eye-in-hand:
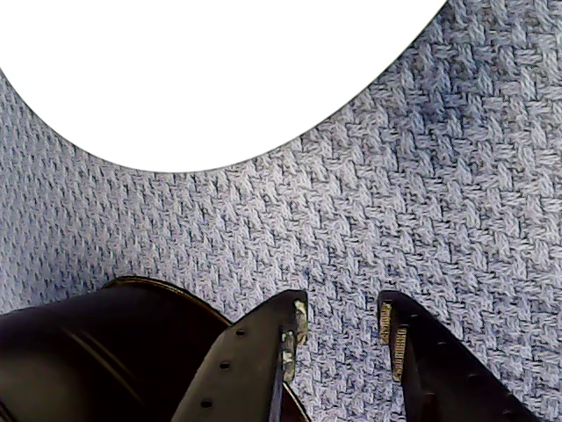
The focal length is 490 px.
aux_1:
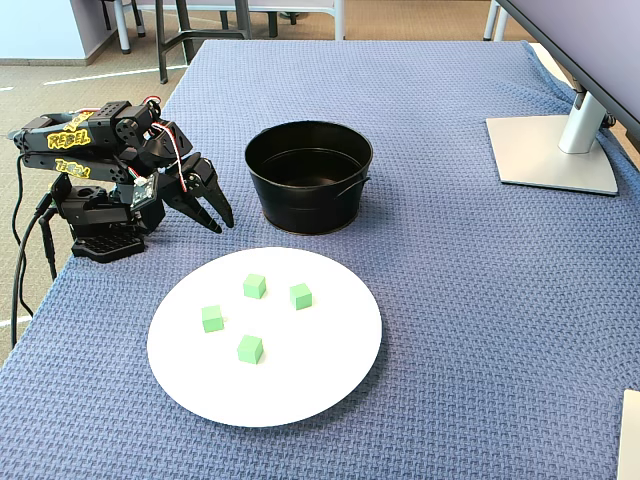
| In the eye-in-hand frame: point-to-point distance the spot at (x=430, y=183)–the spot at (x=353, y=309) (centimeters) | 5.1 |
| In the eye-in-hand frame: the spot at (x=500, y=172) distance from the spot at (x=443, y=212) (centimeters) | 2.1 |
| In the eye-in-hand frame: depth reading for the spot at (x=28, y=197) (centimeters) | 22.0 |
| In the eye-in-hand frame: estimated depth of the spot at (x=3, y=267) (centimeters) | 24.7 |
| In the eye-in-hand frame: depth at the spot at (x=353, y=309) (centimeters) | 15.6 |
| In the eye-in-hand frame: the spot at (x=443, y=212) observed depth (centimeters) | 13.0 |
